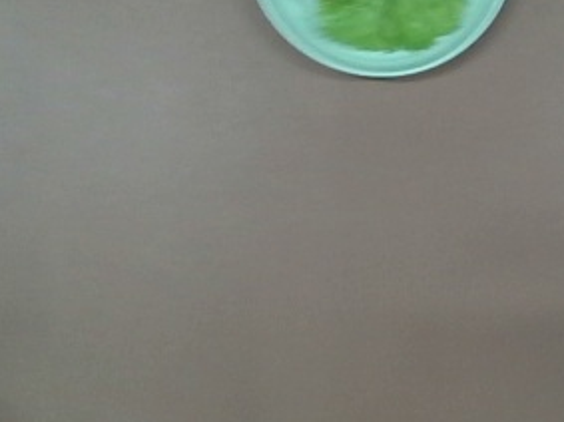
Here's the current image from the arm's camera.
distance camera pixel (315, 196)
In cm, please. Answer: 60.9 cm
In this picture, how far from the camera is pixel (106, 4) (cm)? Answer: 62.1 cm
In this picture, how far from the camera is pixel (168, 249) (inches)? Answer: 24.6 in
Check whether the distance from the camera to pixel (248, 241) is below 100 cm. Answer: Yes
